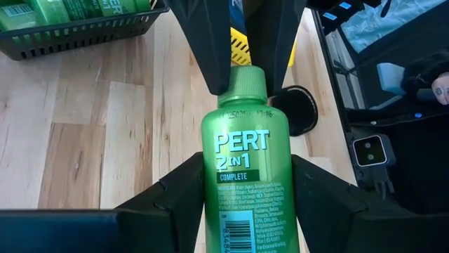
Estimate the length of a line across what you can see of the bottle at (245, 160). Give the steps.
Actual size ~ 3.5 cm
Opposite edges: (204, 162), (290, 158)
Size in pixels = sqrt((290 - 204)**2 + (162 - 158)**2) = 86 px
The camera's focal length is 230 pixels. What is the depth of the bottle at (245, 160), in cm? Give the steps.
Depth = focal length * actual size / size in pixels = 230 * 3.5 / 86 = 9.4 cm
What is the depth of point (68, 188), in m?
0.190
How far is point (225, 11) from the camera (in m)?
0.090
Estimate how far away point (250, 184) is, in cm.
8.5
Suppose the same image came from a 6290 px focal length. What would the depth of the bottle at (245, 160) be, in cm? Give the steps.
Depth = focal length * actual size / size in pixels = 6290 * 3.5 / 86 = 256.0 cm
